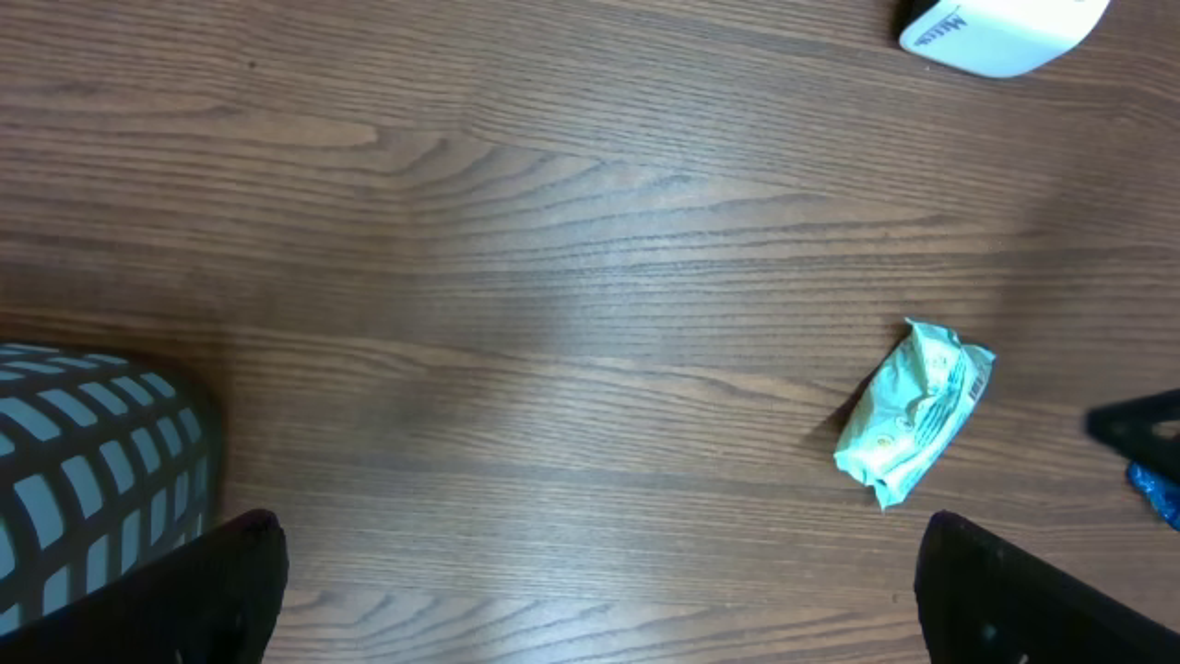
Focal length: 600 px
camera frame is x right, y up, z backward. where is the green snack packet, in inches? (8.4, -1.5, -15.1)
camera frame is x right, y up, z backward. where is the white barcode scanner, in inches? (9.1, 6.7, -13.4)
